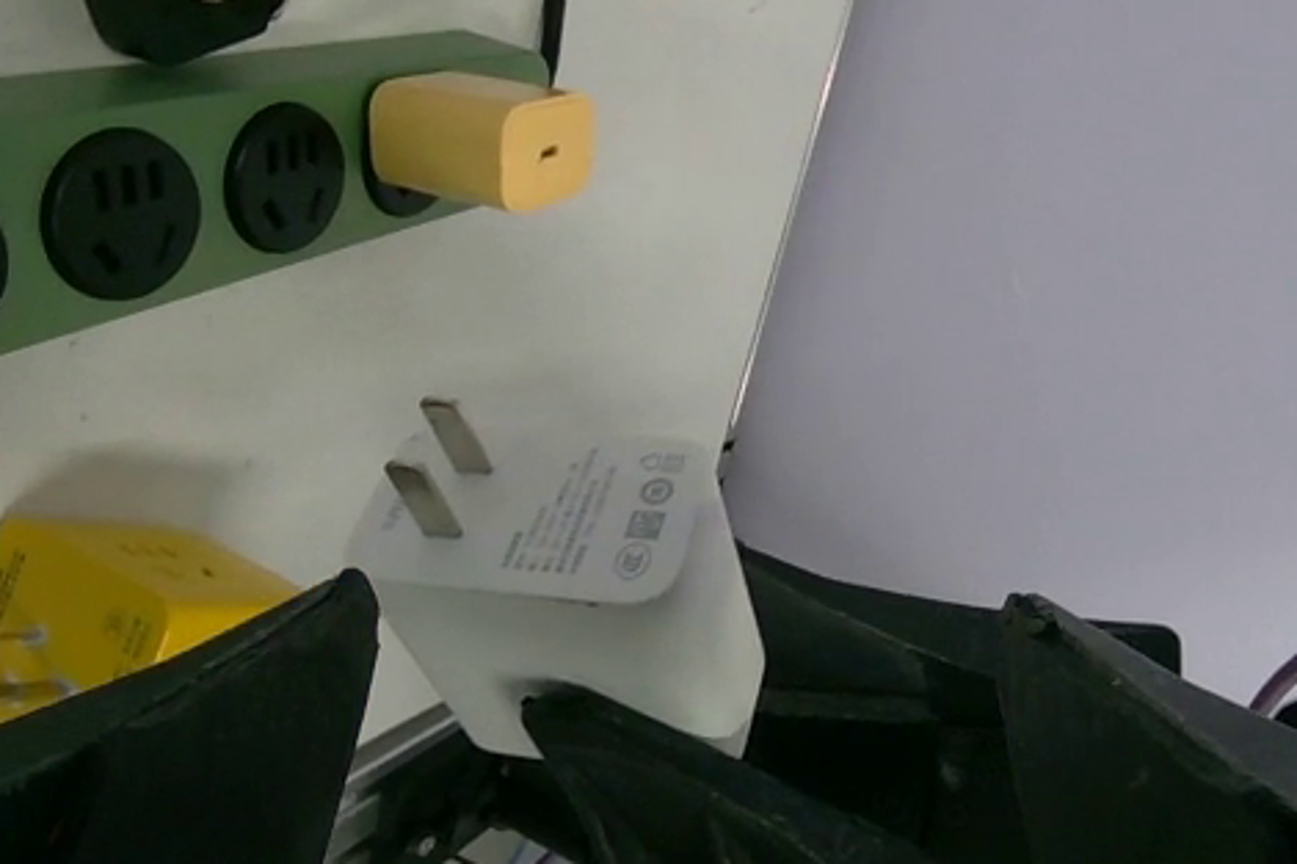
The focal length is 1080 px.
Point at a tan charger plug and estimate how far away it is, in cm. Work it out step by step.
Position in the image: (506, 144)
Edge pixels: (371, 120), (591, 160)
Size in the image = sqrt((591 - 371)**2 + (160 - 120)**2) = 224 px
Actual size ~ 5.8 cm
Depth = focal length * actual size / size in the image = 1080 * 5.8 / 224 = 28.0 cm
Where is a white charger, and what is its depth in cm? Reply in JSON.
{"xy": [545, 558], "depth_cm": 15.4}
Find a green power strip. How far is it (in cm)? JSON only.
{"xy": [28, 211], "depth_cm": 21.1}
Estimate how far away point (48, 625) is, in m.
0.252
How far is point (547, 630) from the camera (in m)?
0.158
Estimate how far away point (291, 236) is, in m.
0.271
